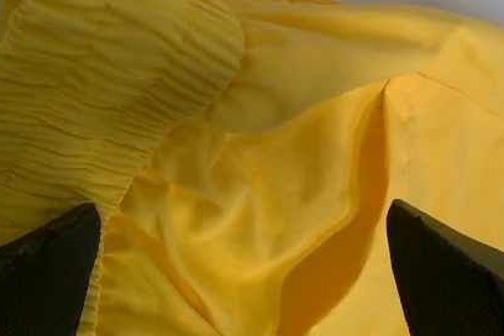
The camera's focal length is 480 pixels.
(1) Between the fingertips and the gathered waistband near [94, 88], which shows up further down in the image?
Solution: The fingertips.
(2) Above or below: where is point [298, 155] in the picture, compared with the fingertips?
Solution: Above.
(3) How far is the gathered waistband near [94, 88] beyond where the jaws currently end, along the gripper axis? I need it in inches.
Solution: 0.3 inches.
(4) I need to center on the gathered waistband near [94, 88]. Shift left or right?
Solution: Left.
